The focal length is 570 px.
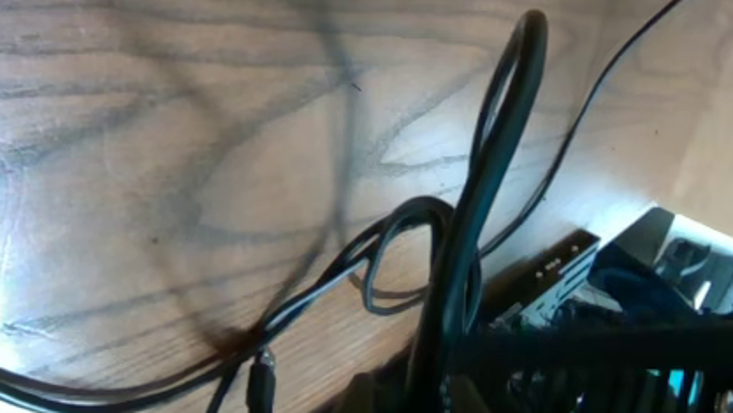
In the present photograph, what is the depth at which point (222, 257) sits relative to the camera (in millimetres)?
221

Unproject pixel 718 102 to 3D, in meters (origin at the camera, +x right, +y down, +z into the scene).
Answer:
(0.503, -0.149, 0.774)

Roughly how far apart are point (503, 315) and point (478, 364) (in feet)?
1.076

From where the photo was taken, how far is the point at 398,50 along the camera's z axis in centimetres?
24.2

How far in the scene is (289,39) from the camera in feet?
0.647

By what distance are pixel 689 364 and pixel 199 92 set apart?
15.3 cm

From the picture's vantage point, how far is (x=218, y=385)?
25.4cm

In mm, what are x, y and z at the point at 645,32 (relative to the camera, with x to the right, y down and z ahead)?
(237, -148, 464)

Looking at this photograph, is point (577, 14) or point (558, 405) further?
point (577, 14)

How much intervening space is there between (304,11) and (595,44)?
10.87 inches

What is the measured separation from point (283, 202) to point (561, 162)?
29.1 centimetres

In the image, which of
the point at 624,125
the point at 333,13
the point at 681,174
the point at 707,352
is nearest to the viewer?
the point at 707,352

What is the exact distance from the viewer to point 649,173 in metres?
0.705

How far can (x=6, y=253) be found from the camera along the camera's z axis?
0.161 metres

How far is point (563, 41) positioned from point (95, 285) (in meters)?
0.299

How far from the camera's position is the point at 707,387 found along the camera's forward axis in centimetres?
11.2

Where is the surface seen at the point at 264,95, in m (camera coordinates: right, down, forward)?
(-0.035, -0.038, 0.201)

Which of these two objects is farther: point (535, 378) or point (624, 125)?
point (624, 125)

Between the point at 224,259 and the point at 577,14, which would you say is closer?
the point at 224,259

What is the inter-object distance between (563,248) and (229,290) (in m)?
0.407

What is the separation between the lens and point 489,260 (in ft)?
1.406

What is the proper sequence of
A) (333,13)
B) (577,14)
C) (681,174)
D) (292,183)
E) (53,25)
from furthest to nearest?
1. (681,174)
2. (577,14)
3. (292,183)
4. (333,13)
5. (53,25)

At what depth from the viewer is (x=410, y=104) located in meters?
0.266
